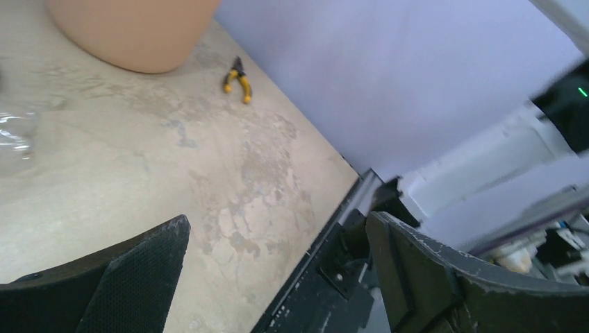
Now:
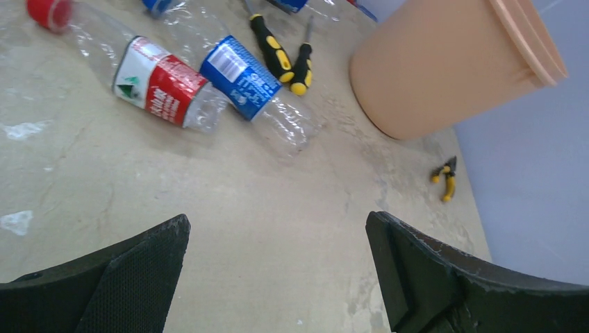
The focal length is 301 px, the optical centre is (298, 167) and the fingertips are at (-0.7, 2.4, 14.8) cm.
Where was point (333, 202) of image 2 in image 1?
[128, 173]
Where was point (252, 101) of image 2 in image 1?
out of view
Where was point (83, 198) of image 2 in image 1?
out of view
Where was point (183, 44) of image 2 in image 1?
out of view
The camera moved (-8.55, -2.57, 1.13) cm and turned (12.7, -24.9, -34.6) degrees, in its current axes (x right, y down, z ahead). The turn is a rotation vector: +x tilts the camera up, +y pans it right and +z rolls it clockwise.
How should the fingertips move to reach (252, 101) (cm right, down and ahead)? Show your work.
In image 1: out of view, so can't triangulate
Depth ≈ 31.5 cm
Right of the camera = (x - centre x) * depth / focal length = (252 - 298) * 31.5 / 301 = -4.8 cm
Down from the camera = (y - centre y) * depth / focal length = (101 - 167) * 31.5 / 301 = -6.9 cm
Offset = (right, down, depth) - fingertips = (-4.8, -6.9, 31.5) - (-0.7, 2.4, 14.8) = (-4.1, -9.3, 16.7) cm
Between the fingers? no
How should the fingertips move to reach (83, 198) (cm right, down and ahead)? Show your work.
In image 1: out of view, so can't triangulate
Depth ≈ 23.3 cm
Right of the camera ≈ -16.9 cm
Down from the camera ≈ 2.4 cm
Offset = (right, down, depth) - fingertips = (-16.9, 2.4, 23.3) - (-0.7, 2.4, 14.8) = (-16.2, 0.0, 8.5) cm
Between the fingers? no
